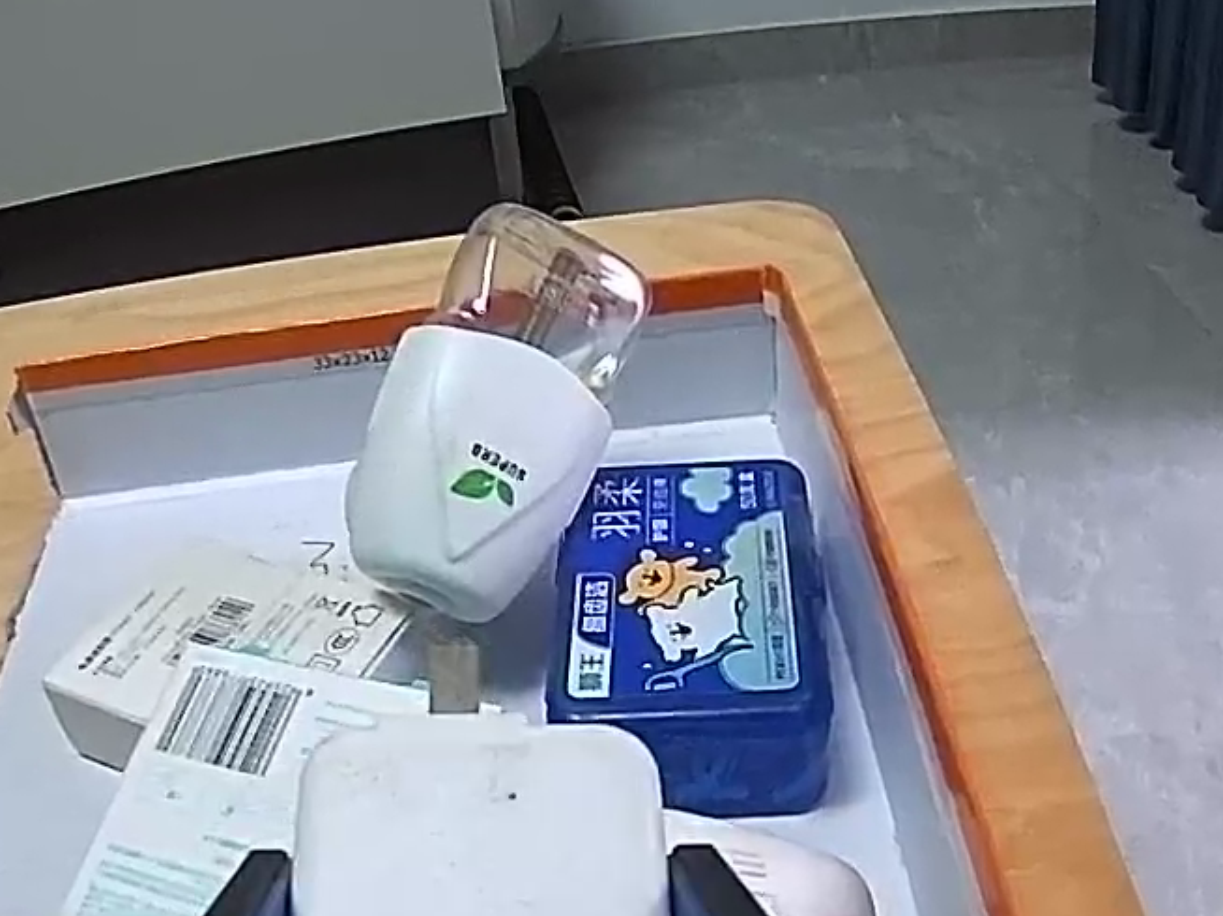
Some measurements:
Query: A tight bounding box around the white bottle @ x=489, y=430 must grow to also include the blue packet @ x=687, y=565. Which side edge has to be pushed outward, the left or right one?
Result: right
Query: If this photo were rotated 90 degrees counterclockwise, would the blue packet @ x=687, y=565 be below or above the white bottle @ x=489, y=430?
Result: above
